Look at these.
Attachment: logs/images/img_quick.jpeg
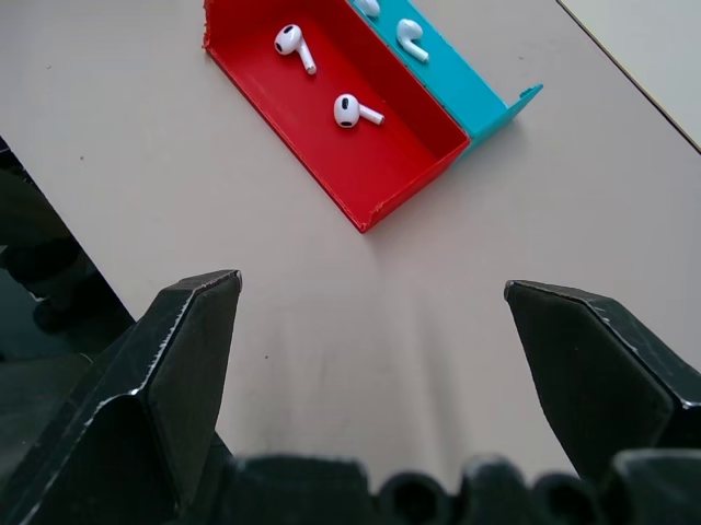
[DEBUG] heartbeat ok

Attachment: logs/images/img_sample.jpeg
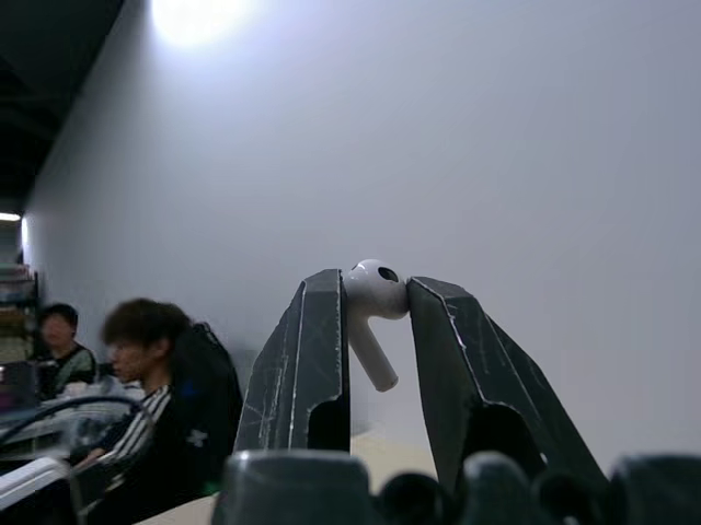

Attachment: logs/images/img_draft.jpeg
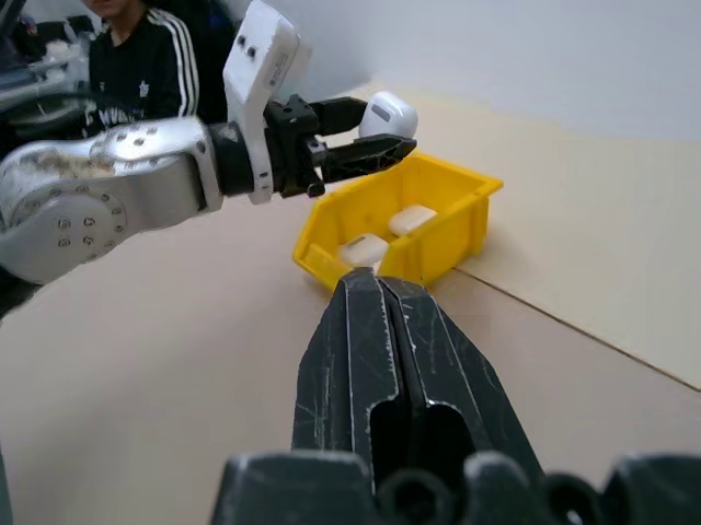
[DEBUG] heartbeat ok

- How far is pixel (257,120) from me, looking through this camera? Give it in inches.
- 10.7 inches
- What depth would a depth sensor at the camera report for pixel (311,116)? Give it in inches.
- 11.7 inches
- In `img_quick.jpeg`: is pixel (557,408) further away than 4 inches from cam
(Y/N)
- N
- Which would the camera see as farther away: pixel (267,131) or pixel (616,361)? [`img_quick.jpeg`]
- pixel (267,131)
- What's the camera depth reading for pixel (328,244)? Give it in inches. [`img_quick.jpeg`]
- 9.4 inches
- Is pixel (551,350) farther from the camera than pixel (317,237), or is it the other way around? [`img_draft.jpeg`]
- pixel (317,237)
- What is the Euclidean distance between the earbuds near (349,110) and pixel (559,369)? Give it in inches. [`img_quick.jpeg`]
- 8.1 inches
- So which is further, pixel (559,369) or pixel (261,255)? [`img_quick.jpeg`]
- pixel (261,255)
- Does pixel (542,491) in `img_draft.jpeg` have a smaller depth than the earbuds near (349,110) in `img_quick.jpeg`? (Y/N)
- Y
